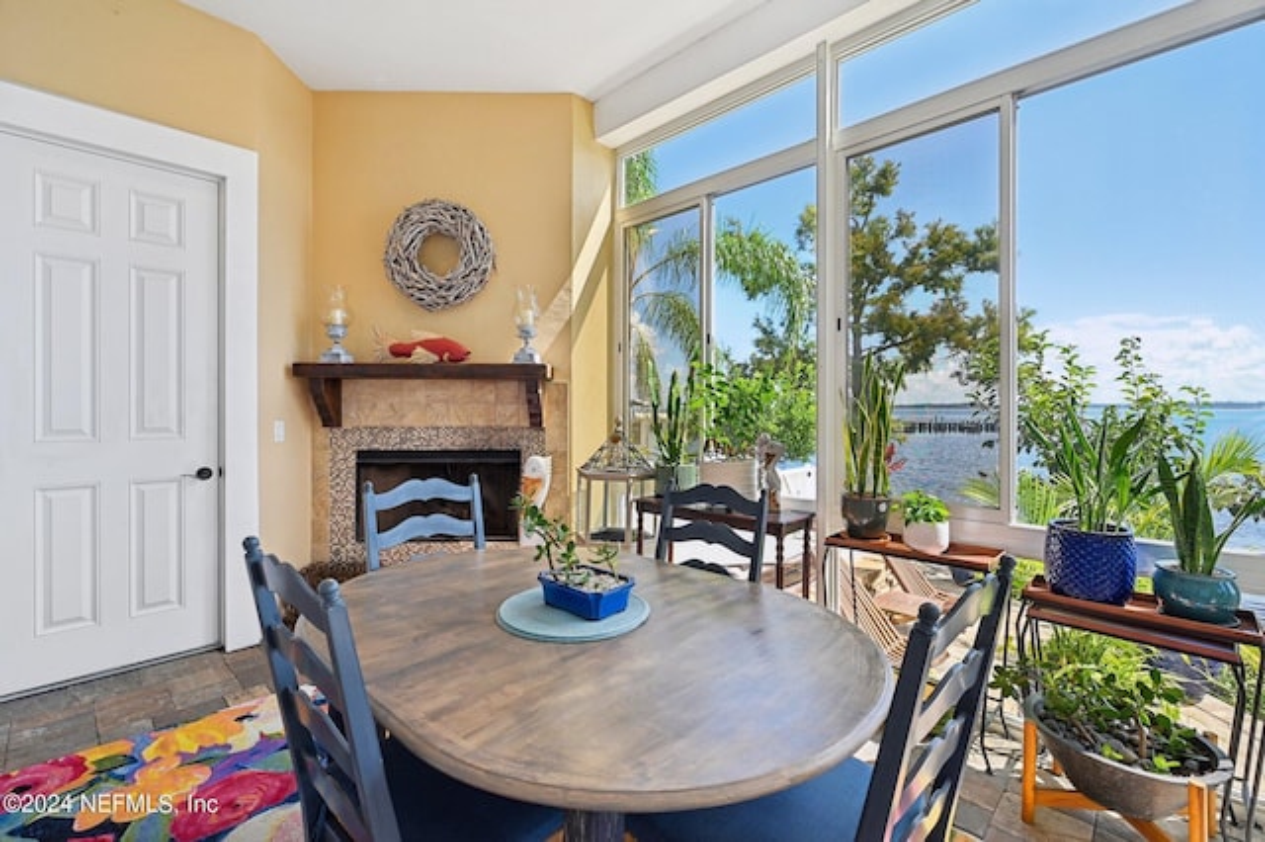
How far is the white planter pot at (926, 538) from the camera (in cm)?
231.8
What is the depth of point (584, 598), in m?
1.376
